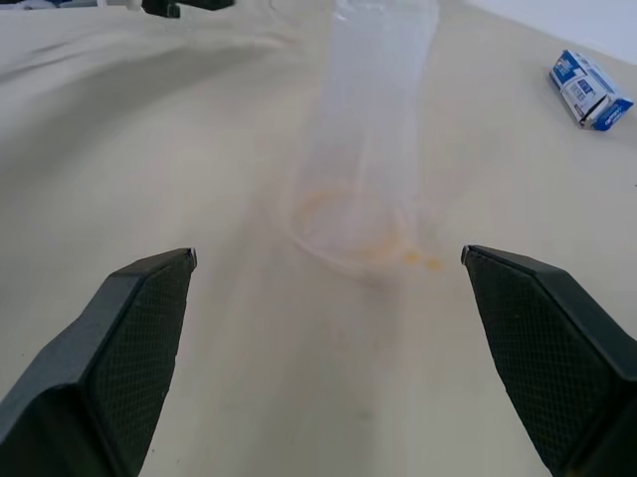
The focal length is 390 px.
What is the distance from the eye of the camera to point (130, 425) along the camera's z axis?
0.065m

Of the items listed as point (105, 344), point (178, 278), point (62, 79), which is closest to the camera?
point (105, 344)

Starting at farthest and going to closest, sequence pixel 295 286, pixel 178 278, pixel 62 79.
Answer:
pixel 62 79
pixel 295 286
pixel 178 278

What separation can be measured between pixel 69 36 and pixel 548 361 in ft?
1.860

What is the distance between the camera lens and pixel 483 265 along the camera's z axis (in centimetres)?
9.2

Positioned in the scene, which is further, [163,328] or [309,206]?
[309,206]

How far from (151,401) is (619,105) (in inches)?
19.29

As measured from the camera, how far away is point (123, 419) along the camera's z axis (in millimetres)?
63

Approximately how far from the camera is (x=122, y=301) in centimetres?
6.7

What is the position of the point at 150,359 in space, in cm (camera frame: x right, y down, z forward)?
(-3.0, 2.2, 7.3)

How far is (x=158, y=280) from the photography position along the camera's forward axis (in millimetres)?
79

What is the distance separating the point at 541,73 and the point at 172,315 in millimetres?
595

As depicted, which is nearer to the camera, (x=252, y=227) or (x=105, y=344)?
(x=105, y=344)

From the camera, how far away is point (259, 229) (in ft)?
0.820

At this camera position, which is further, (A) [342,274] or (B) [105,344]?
(A) [342,274]

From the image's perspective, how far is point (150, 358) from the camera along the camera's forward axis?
0.238 ft

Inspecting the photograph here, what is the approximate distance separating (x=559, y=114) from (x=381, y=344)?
0.386m

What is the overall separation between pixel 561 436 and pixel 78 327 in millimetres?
81

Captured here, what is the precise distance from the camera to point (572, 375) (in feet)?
0.206

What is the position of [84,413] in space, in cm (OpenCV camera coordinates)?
(-3.3, 2.5, 5.6)

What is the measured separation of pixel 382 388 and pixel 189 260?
0.383ft

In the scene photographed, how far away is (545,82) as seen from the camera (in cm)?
49.2

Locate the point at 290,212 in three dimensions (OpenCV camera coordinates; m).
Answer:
(-0.015, -0.018, 0.264)
